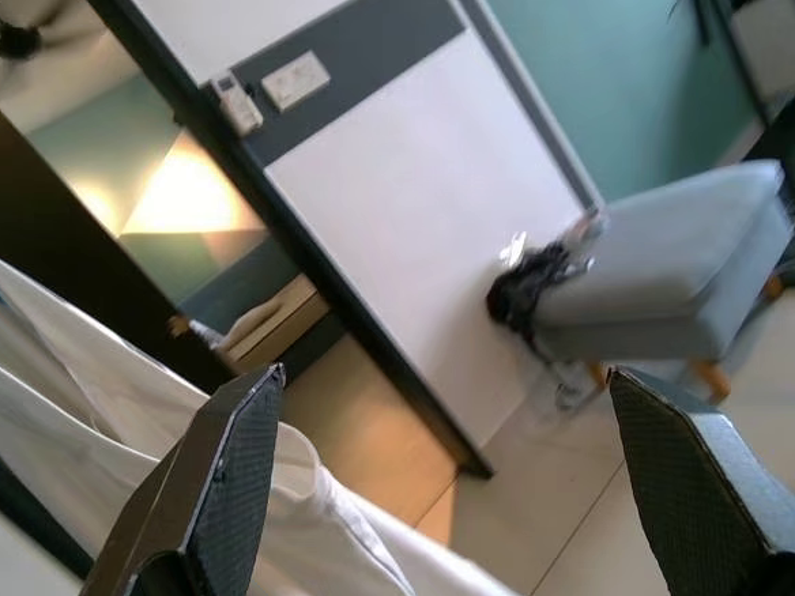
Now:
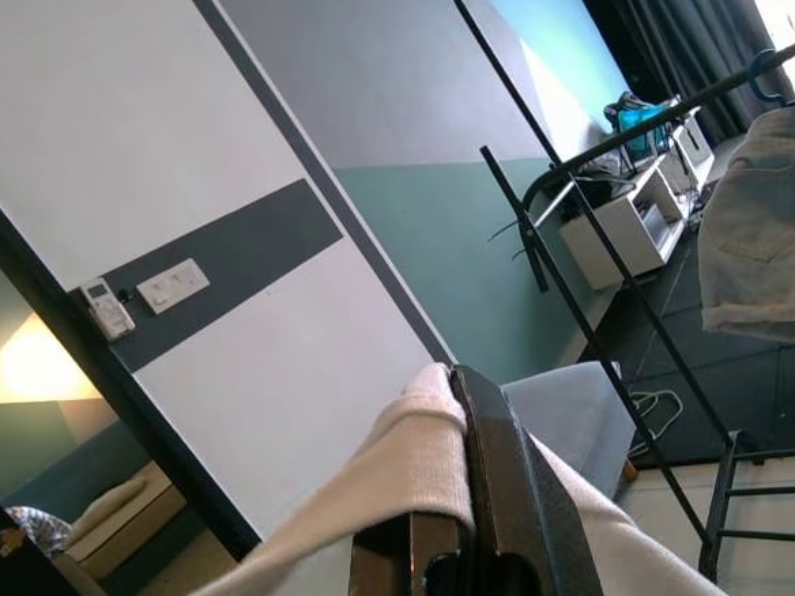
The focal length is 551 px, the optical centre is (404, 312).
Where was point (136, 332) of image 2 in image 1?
[265, 128]
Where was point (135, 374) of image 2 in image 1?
[267, 169]
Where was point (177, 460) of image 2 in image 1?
[309, 252]
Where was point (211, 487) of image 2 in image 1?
[341, 279]
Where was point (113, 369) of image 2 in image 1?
[248, 164]
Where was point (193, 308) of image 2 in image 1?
[316, 104]
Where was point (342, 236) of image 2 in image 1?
[465, 27]
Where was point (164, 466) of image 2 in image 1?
[298, 258]
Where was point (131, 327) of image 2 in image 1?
[259, 121]
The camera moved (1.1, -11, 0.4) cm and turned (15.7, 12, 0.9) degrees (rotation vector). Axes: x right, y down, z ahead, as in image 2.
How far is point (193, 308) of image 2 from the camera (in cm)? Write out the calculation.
Same point in image 1: (316, 104)
Lens distortion: small
Corrected for the turn = (316, 104) rotated by (-15.7, -12, -0.9) degrees = (199, 260)
Disparity in y = 260 - 308 = -48 px
Pixels from centre = 260 - 312 = -52 px
Depth = (focal length * move down - pixels from centre * move ahead) / disparity = (551 * (-11) - (-52) * 0.4) / (-48) = (-6061 - (-20.8)) / (-48) = -6040.2 / (-48) = 125.8 cm
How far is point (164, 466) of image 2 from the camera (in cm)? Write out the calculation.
Same point in image 1: (298, 258)
Lens distortion: small
Corrected for the turn = (298, 258) rotated by (-15.7, -12, -0.9) degrees = (169, 415)
Disparity in y = 415 - 466 = -51 px
Pixels from centre = 415 - 312 = 103 px
Depth = (focal length * move down - pixels from centre * move ahead) / disparity = (551 * (-11) - 103 * 0.4) / (-51) = (-6061 - 41.2) / (-51) = -6102.2 / (-51) = 119.7 cm
